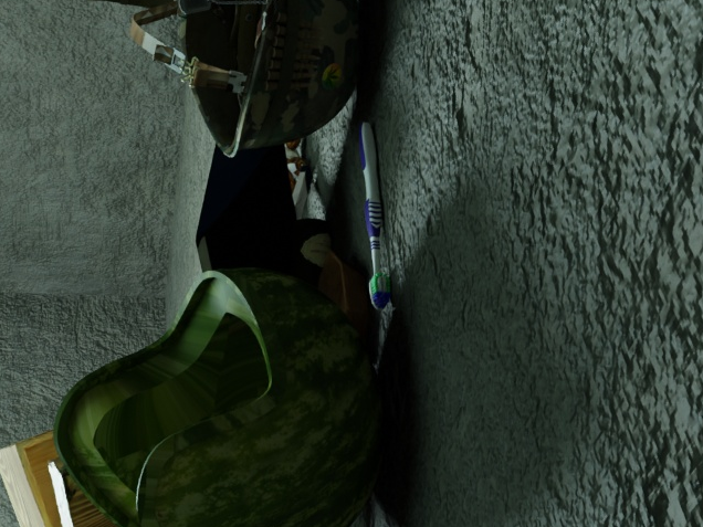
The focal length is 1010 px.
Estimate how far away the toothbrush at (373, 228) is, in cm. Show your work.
Edge pixels: (366, 122), (382, 310)
True size parallel to the image plane ≈ 16.3 cm
Size in the image = √((382 − 366)² + (310 − 122)²) = 189 px
Depth = focal length × true size ÷ size in the image = 1010 × 16.3 ÷ 189 = 87.1 cm
